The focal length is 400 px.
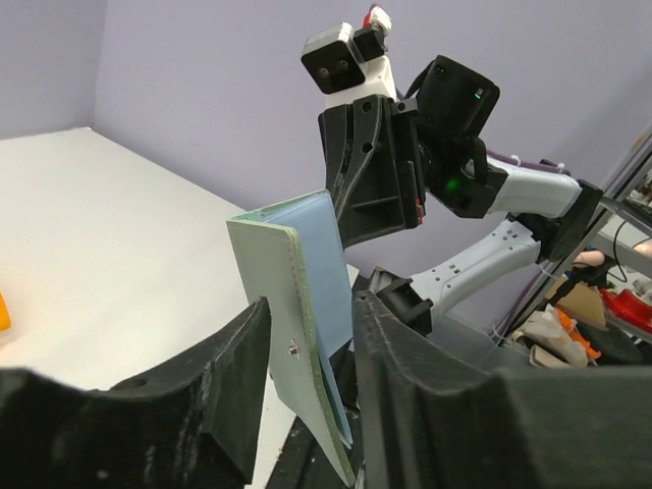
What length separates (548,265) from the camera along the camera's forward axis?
770mm

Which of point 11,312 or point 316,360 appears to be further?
point 11,312

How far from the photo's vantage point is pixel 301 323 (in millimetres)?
175

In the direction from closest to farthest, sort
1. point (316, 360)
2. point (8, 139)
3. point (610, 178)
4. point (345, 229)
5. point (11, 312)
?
1. point (316, 360)
2. point (345, 229)
3. point (11, 312)
4. point (610, 178)
5. point (8, 139)

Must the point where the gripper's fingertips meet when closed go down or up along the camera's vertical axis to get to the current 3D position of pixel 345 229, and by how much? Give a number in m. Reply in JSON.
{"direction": "up", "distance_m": 0.031}

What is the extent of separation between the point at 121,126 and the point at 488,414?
41.33 inches

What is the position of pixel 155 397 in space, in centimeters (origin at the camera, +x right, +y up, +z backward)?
(-2.1, -1.8, -4.9)

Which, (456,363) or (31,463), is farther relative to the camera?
(456,363)

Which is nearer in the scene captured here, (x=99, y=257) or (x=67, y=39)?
(x=99, y=257)

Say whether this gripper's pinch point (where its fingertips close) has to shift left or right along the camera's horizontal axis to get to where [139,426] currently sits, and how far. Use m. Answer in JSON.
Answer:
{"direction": "left", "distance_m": 0.017}

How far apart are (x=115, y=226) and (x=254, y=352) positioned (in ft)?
2.09

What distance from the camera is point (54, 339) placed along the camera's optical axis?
17.63 inches

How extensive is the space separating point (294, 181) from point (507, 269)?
0.47 m

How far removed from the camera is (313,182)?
84.8 centimetres

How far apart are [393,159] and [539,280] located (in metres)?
0.63

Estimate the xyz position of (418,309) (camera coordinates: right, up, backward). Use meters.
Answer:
(0.119, -0.079, -0.531)

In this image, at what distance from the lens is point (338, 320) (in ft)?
0.81

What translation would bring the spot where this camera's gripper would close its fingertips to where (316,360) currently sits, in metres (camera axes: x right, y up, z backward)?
(0.001, -0.031, -0.029)

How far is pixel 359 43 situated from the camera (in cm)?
29.3

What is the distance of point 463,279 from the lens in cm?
55.3

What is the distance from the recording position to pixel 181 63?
819 millimetres

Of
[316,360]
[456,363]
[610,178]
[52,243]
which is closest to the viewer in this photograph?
[456,363]

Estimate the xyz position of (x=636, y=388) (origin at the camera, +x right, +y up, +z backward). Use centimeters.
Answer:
(2.6, -1.2, -3.3)

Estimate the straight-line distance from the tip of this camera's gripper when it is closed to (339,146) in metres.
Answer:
0.17

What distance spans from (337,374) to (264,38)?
62.9cm

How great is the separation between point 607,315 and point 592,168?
0.73 meters

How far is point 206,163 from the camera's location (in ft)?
2.94
